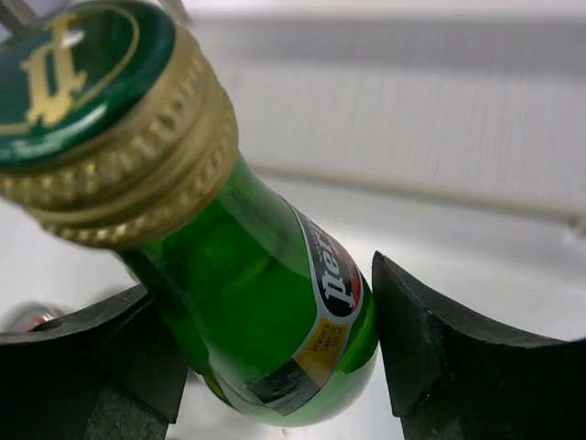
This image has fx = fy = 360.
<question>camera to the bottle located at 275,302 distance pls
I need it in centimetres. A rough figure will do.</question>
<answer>8 centimetres from the camera.</answer>
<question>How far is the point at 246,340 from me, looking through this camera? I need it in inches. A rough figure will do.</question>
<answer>The camera is 3 inches from the point at 246,340.</answer>
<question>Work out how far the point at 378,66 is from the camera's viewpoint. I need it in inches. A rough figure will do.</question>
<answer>It's 13 inches away.</answer>
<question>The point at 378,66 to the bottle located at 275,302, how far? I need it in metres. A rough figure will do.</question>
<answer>Around 0.31 metres, point to point.</answer>
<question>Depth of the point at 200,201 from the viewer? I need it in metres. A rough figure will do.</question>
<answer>0.06 metres, roughly.</answer>
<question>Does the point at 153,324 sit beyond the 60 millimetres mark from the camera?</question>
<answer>yes</answer>
